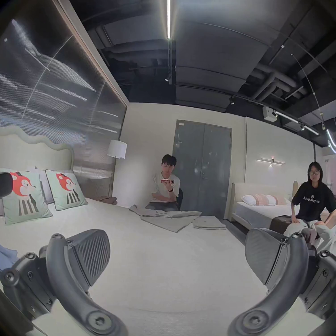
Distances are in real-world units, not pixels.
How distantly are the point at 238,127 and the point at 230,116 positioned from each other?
0.364 m

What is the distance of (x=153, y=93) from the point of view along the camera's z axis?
314.9 centimetres

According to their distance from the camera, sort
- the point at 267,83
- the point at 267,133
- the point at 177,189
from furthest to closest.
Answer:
the point at 267,133, the point at 267,83, the point at 177,189

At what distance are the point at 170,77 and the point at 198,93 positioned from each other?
34.22 inches

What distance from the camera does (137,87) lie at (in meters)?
3.212

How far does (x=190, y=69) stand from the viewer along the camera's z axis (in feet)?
5.844

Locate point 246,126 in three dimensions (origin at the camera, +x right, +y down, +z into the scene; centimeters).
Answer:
(211.8, -114.5, 290.2)

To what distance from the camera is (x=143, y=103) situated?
313.9 cm

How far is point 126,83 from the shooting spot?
322.8 cm

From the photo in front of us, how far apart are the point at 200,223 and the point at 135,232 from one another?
1.904 ft

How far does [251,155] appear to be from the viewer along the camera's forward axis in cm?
283.9

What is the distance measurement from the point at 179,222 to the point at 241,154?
265.5 cm

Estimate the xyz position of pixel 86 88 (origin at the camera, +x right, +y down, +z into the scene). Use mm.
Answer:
(-1329, -1251, 1498)

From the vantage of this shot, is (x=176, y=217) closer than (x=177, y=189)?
Yes

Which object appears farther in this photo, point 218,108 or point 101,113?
point 218,108

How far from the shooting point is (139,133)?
305.5 centimetres

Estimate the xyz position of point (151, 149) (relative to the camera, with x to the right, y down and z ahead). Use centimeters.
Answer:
(-39.4, -42.8, 300.1)

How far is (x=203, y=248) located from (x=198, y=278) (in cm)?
27.7

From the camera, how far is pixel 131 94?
3.204 meters

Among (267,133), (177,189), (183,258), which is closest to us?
(183,258)

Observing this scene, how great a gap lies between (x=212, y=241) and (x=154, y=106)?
3.228 metres

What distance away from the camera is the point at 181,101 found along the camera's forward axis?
9.612 feet
